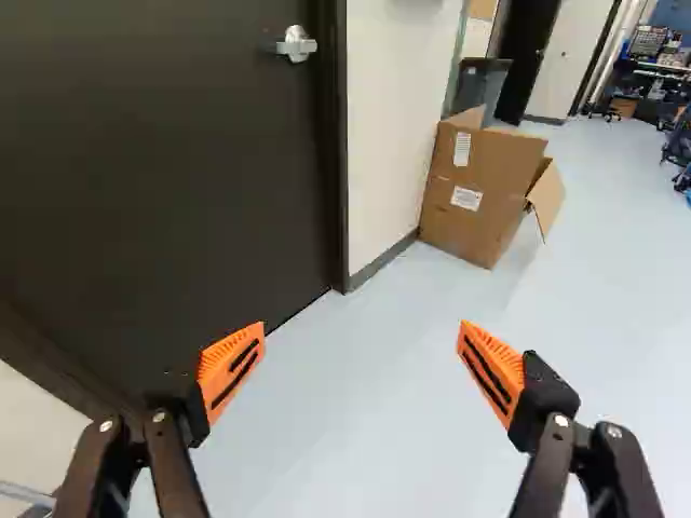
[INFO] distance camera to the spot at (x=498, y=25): 415 cm
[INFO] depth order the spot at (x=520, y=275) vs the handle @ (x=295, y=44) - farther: the spot at (x=520, y=275)
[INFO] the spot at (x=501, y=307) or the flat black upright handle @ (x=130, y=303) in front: flat black upright handle not visible
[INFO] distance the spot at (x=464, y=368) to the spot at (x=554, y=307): 62 cm
